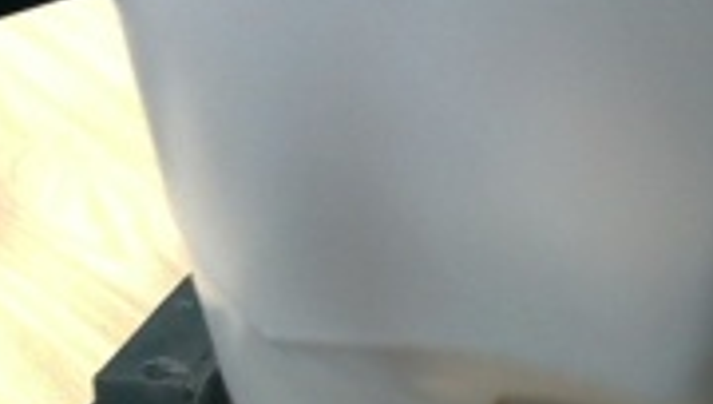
Ranking the spot at (77, 120) and the spot at (65, 287) by depth, the farther comes out as the spot at (77, 120).
The range from the camera to the spot at (1, 49) is 60.4 cm.
The camera depth at the spot at (21, 180) is 47.0 cm.
